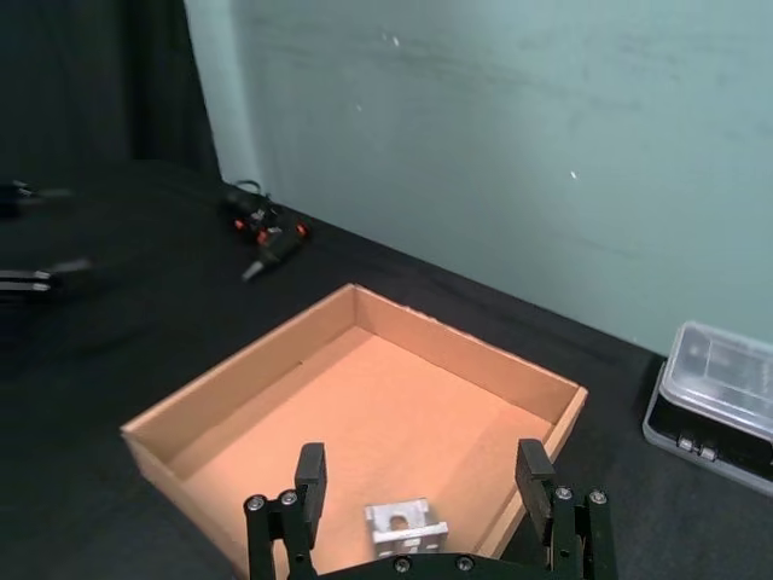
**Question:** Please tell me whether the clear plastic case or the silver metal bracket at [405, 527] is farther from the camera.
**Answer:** The clear plastic case.

